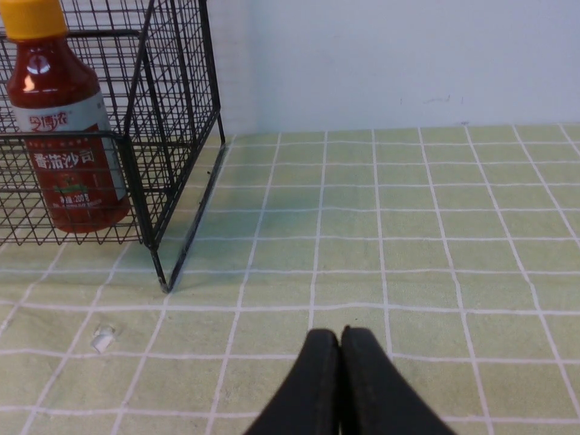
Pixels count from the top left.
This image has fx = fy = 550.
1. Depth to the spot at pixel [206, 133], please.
I'd say 51 centimeters.
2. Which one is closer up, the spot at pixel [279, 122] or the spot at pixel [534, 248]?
It looks like the spot at pixel [534, 248] is nearer.
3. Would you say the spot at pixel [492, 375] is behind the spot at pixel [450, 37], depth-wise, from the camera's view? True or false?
False.
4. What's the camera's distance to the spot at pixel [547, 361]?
Its depth is about 31 centimeters.
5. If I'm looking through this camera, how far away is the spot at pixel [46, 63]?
I'd estimate 32 centimeters.
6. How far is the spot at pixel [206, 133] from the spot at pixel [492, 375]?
Roughly 33 centimeters.
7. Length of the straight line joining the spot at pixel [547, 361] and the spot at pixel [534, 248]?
Roughly 11 centimeters.
